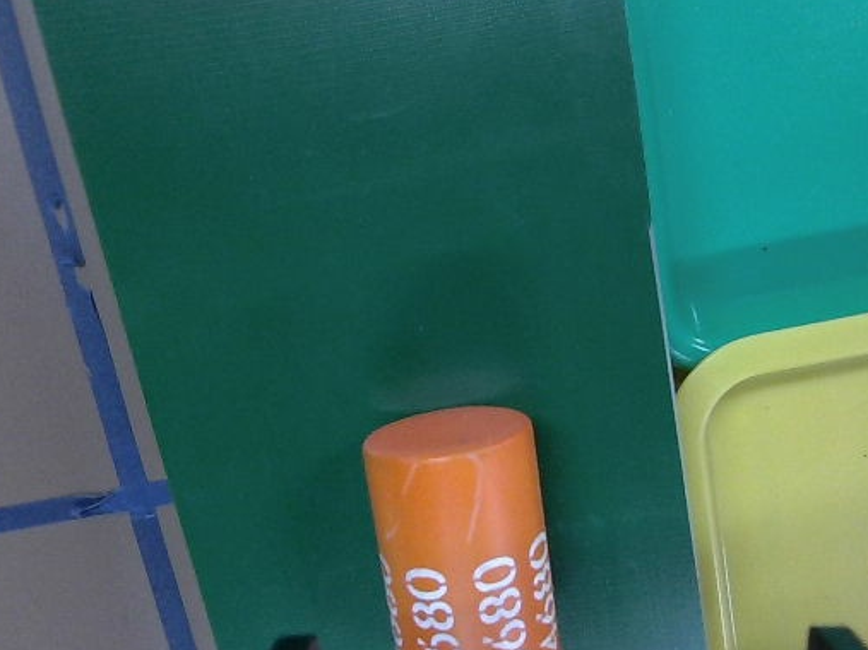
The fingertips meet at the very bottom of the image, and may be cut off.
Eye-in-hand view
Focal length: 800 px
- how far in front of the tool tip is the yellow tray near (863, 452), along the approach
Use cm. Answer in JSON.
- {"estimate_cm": 16.0}
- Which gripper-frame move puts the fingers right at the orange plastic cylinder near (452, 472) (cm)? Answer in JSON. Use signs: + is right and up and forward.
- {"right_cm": -2.3, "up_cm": 2.8, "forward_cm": 3.1}
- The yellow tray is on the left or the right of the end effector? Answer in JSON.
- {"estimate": "right"}
